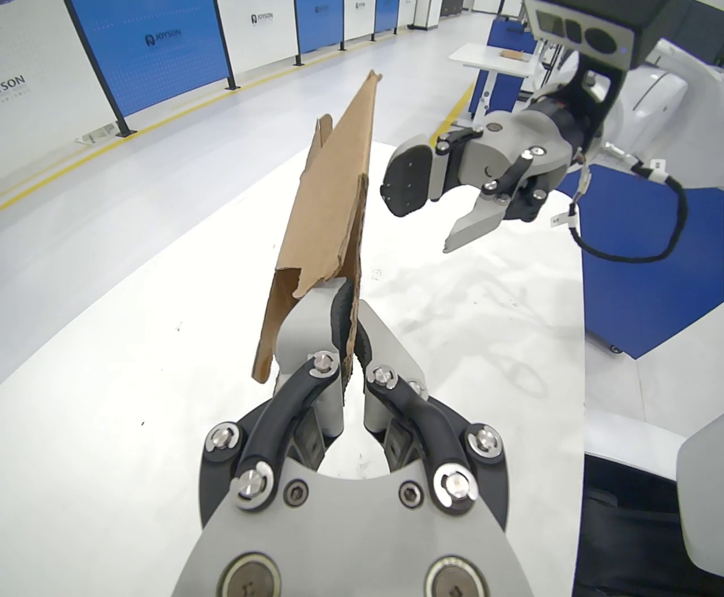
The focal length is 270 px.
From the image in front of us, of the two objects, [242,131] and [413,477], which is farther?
[242,131]

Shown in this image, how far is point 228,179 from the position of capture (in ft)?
6.064

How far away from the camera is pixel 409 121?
101.50 inches

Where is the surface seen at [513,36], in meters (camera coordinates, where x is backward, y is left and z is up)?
(-2.015, -1.322, 2.205)

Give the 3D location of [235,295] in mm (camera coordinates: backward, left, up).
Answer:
(-360, 156, 13)

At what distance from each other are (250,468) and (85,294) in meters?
1.701

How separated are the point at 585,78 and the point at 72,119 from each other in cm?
320.3

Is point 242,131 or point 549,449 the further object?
point 242,131

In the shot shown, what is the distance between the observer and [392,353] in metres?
0.099

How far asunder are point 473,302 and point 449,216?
19.4 centimetres

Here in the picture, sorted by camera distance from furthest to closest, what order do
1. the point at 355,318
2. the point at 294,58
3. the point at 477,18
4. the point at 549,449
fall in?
the point at 477,18, the point at 294,58, the point at 549,449, the point at 355,318

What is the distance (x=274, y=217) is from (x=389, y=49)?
5694mm

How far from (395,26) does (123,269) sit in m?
6.499

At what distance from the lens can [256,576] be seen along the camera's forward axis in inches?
1.83

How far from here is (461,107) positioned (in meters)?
2.872

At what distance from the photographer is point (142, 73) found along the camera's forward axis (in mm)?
2175

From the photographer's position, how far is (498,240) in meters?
0.447

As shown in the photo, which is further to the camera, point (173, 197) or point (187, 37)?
point (187, 37)

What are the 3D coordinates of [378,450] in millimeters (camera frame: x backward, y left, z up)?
(-254, -25, -137)

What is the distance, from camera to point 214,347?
0.313 metres

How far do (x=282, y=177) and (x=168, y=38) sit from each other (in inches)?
122.19

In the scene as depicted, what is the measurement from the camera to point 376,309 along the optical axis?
1.160ft

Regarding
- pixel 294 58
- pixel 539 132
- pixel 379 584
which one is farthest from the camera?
pixel 294 58
